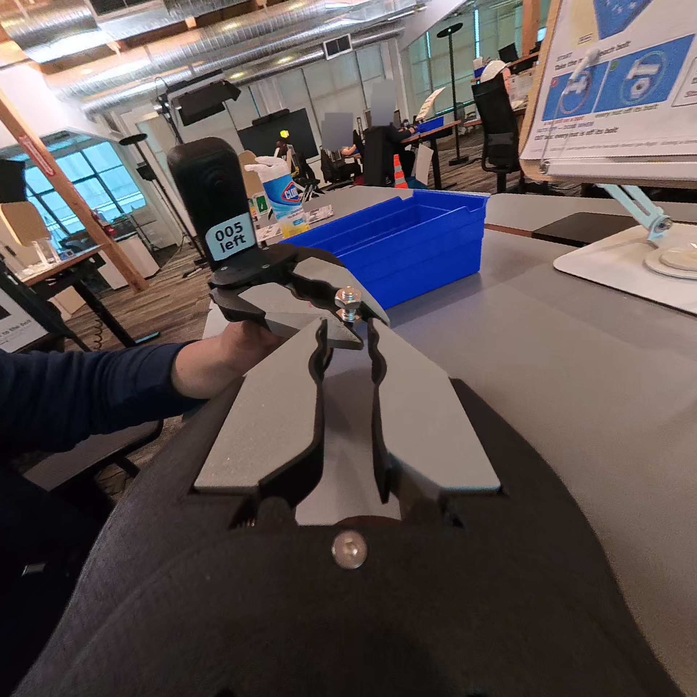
- d(the nut located at (347, 296), the blue bin located at (415, 241)): 26.1 cm
- measured distance the wipes canister located at (284, 203) to point (92, 15): 435.1 cm
- less depth (point (179, 95) vs point (280, 448)): Point (280, 448)
- distance camera to point (92, 15): 292.6 cm
